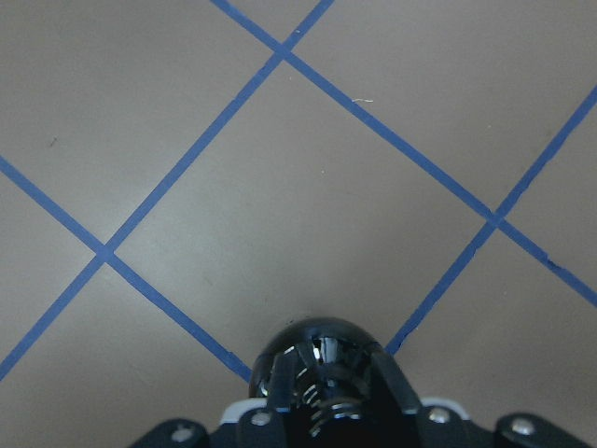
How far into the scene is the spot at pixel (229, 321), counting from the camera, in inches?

Approximately 14.5in

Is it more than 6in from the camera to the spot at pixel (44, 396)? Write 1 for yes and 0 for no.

1

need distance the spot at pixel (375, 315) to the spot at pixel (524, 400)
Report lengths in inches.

Approximately 5.6in

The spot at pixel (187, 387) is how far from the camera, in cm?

Approximately 36.2cm

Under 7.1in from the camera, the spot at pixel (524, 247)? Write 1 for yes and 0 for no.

0

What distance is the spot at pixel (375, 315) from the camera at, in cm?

Approximately 36.7cm

